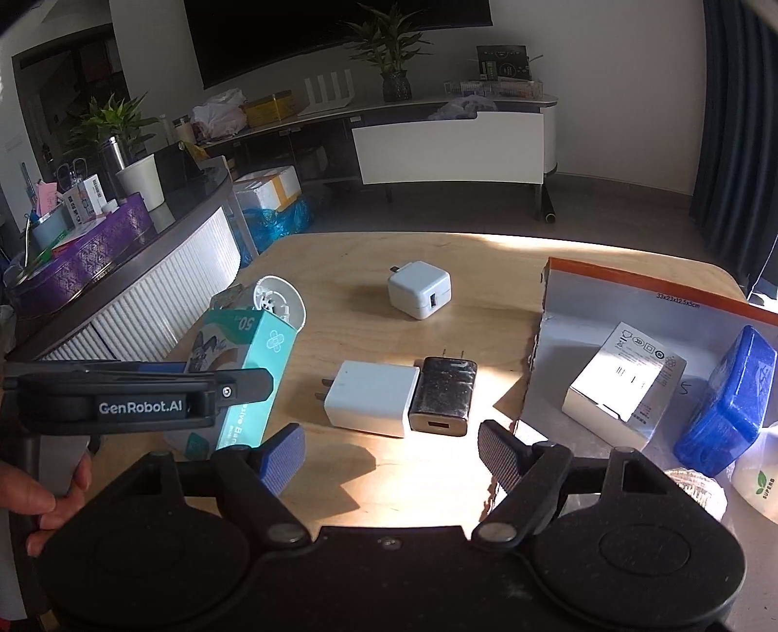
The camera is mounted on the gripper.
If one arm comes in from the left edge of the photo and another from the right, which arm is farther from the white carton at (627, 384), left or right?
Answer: left
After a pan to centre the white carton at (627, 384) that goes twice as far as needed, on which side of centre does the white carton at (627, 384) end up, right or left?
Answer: left
